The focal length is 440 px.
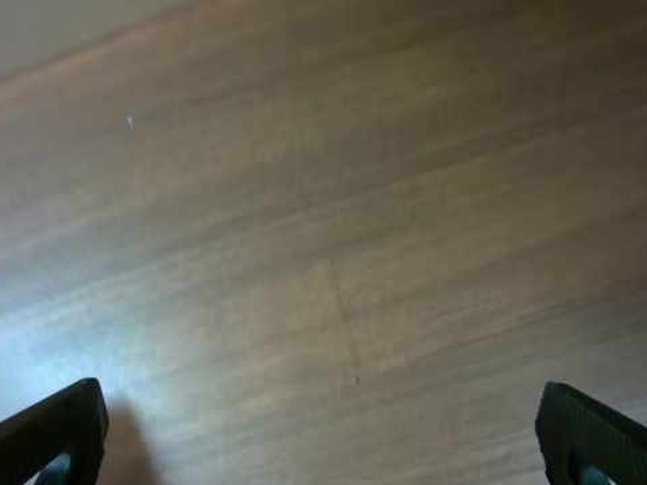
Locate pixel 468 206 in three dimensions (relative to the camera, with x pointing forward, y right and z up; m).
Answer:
(0.366, 0.122, 0.030)

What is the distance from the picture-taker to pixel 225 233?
1.257 ft

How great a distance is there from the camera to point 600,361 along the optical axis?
0.334 meters

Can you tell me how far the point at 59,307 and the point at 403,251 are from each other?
0.305 meters

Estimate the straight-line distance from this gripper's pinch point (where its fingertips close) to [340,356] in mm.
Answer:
266

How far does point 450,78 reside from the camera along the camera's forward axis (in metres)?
0.390

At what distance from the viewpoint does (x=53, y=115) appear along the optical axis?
42.3cm

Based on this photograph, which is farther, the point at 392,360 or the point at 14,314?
the point at 14,314

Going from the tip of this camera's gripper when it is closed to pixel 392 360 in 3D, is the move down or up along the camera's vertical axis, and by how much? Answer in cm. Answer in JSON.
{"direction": "down", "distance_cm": 6.0}

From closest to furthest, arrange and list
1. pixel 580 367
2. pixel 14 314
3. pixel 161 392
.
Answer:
pixel 580 367, pixel 161 392, pixel 14 314

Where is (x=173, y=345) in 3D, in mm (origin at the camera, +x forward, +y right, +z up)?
(369, -127, -87)

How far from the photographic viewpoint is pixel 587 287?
345mm

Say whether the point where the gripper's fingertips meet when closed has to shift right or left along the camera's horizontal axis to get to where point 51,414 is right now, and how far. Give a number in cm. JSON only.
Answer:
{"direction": "left", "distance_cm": 4.8}

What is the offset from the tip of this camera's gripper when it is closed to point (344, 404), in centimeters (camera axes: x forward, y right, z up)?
(25.2, 1.7, -9.4)

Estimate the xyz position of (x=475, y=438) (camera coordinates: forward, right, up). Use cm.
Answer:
(33.3, 11.6, -15.0)

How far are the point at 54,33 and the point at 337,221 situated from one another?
31.7 cm

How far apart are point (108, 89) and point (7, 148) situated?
114mm

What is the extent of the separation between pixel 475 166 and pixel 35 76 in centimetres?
43.4

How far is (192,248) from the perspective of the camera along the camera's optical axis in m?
0.384

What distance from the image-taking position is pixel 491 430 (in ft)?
1.091

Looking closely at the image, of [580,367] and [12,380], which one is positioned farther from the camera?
[12,380]

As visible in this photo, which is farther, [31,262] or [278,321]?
[31,262]

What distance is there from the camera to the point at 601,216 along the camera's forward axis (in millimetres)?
354

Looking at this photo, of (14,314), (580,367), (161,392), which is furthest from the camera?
(14,314)

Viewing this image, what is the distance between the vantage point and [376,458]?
33.7 cm

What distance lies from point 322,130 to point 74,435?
1.120 ft

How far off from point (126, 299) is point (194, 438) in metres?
0.131
